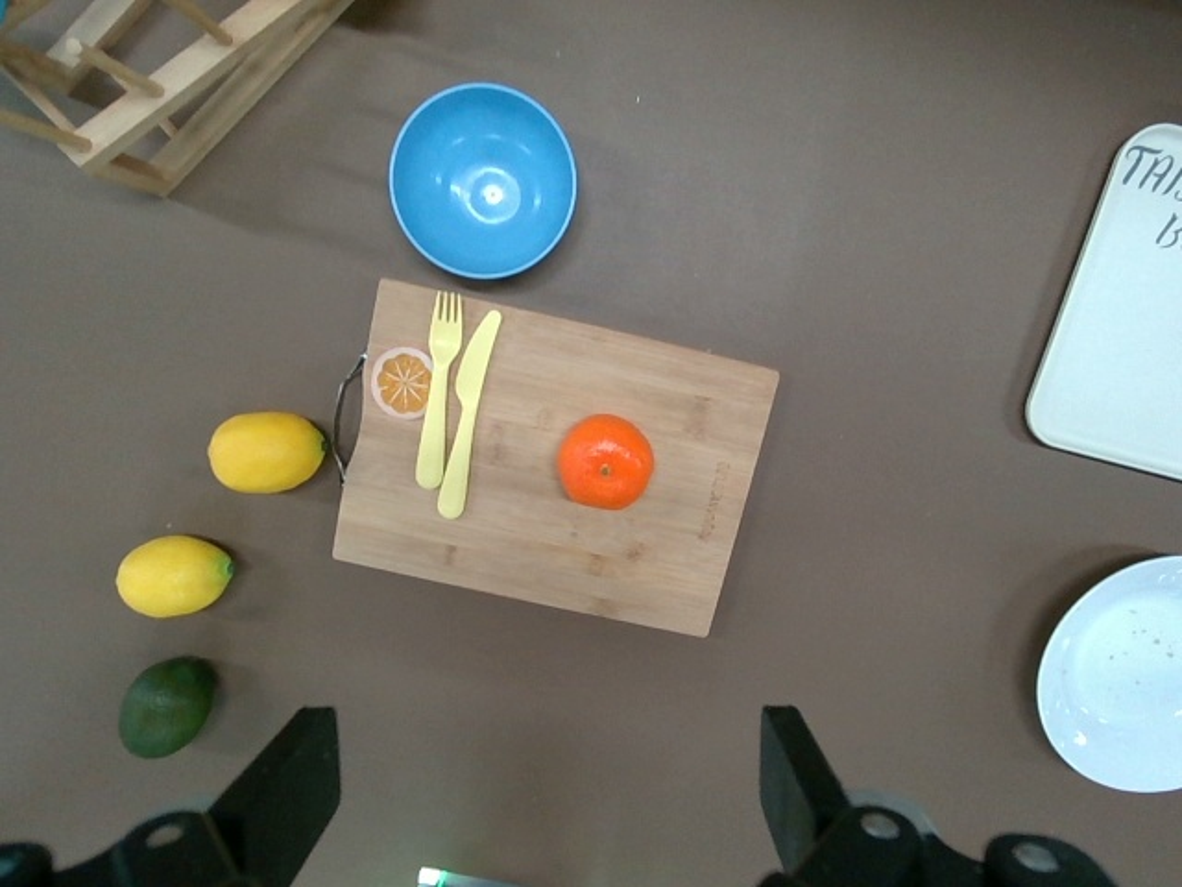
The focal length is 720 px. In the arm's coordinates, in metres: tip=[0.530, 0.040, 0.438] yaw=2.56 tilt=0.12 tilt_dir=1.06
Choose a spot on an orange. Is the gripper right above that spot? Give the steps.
Orange: at (604, 453)
Going straight down, the gripper lands at: (578, 427)
Offset right in the image ≈ 0.020 m
Offset up in the image ≈ -0.017 m
Image right, in the arm's axes = (cos(yaw), sin(yaw)) = (cos(2.56), sin(2.56)) = (-0.836, 0.549)
Image up, in the arm's axes = (-sin(yaw), cos(yaw)) = (-0.549, -0.836)
Move = offset right · image right + offset up · image up = 0.020 · (-0.836, 0.549) + (-0.017) · (-0.549, -0.836) = (-0.007, 0.025) m
New position = tip + move = (0.530, 0.040) + (-0.007, 0.025) = (0.523, 0.065) m
Length of the move = √((-0.007)² + 0.025²) = 0.026 m
Lined up (within 0.02 m)? 0.026 ≥ 0.02, so no
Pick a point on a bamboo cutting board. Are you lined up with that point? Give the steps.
Bamboo cutting board: at (647, 564)
Going straight down, the gripper lands at: (578, 427)
Offset right in the image ≈ 0.055 m
Offset up in the image ≈ -0.125 m
Image right, in the arm's axes = (cos(yaw), sin(yaw)) = (cos(2.56), sin(2.56)) = (-0.836, 0.549)
Image up, in the arm's axes = (-sin(yaw), cos(yaw)) = (-0.549, -0.836)
Move = offset right · image right + offset up · image up = 0.055 · (-0.836, 0.549) + (-0.125) · (-0.549, -0.836) = (0.023, 0.135) m
New position = tip + move = (0.530, 0.040) + (0.023, 0.135) = (0.553, 0.175) m
Length of the move = √(0.023² + 0.135²) = 0.137 m
Lined up (within 0.02 m)? 0.137 ≥ 0.02, so no
